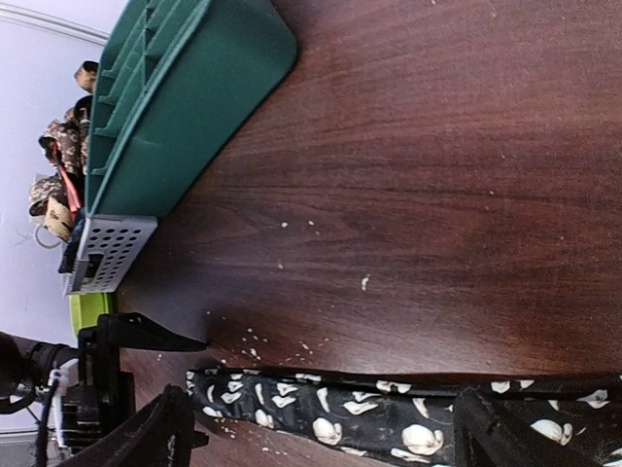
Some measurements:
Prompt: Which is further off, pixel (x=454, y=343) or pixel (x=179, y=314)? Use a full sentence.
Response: Comparing pixel (x=179, y=314) and pixel (x=454, y=343), the more distant object is pixel (x=179, y=314).

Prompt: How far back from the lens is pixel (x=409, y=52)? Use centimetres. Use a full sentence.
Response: The distance between the camera and pixel (x=409, y=52) comes out to 15.7 cm.

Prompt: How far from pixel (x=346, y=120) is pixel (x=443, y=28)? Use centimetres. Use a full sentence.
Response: A straight line from pixel (x=443, y=28) to pixel (x=346, y=120) would be 7.7 cm long.

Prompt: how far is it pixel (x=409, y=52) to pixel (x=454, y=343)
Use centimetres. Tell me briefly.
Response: Straight-line distance, pixel (x=409, y=52) to pixel (x=454, y=343): 15.0 cm.

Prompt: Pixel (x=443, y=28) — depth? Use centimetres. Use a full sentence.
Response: Pixel (x=443, y=28) has a depth from the camera of 14.4 cm.

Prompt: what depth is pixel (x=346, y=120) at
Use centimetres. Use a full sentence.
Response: From the look of it, pixel (x=346, y=120) is 18.1 cm from the camera.

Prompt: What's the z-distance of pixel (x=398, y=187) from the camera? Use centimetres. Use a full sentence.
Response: Pixel (x=398, y=187) appears at a camera distance of 15.7 cm.

